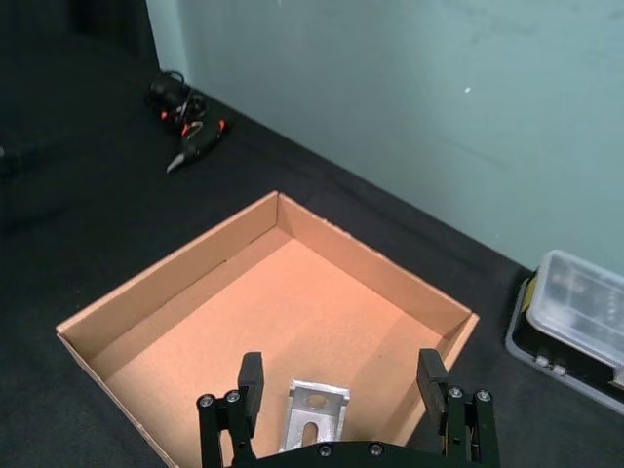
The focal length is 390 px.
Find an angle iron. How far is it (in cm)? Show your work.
Location: (315, 414)
Endpoints: (285, 415), (343, 424)
Apparent size = sqrt((343 - 285)^2 + (424 - 415)^2) = 59 px
Physical size: about 3.7 cm
Distance = focal length * physical size / apparent size = 390 * 3.7 / 59 = 24.5 cm
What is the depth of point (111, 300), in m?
0.253
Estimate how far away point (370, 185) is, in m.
0.442
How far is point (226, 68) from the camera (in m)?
0.925
